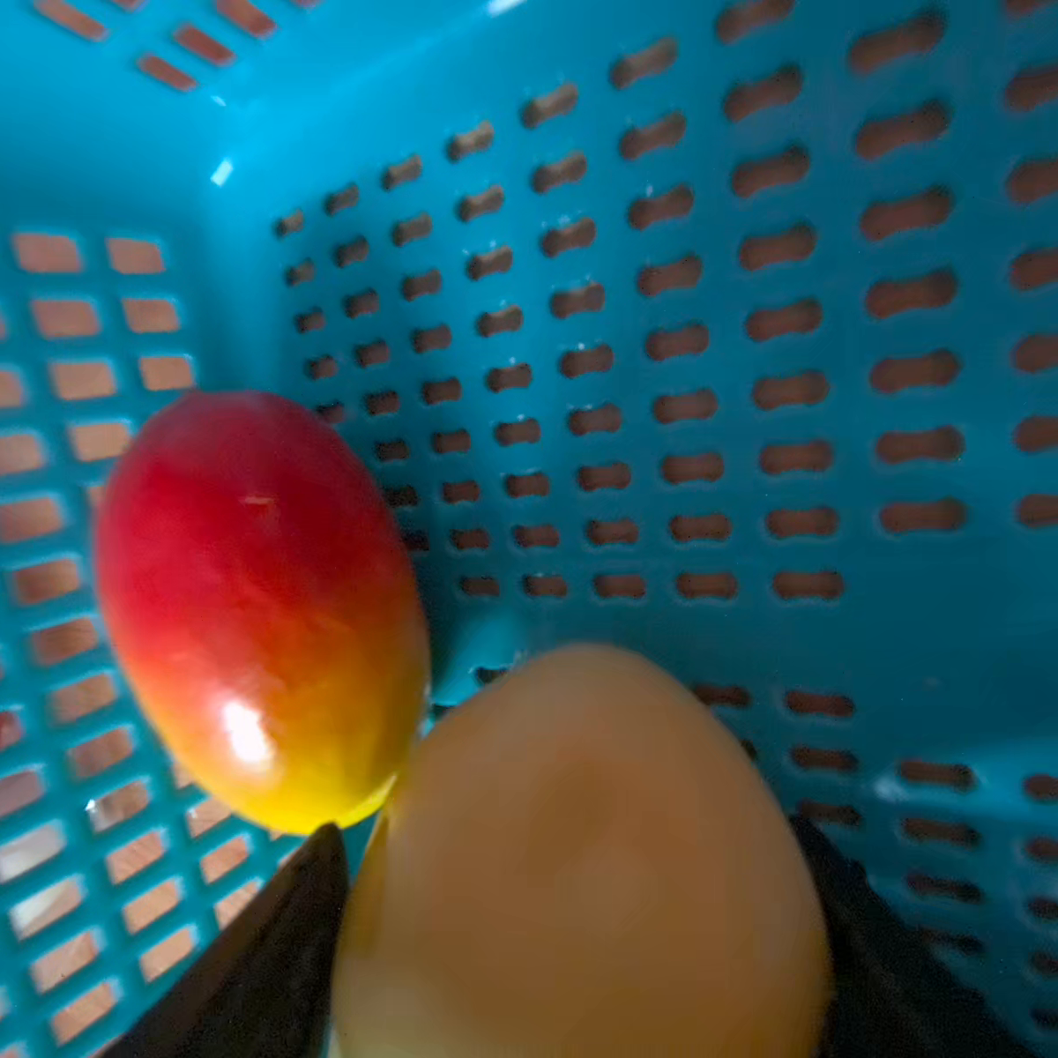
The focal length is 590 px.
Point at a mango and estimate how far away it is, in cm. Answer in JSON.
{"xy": [260, 605], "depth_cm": 8.8}
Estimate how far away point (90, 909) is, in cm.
11.1
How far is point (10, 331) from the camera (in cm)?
10.3
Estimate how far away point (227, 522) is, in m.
0.088
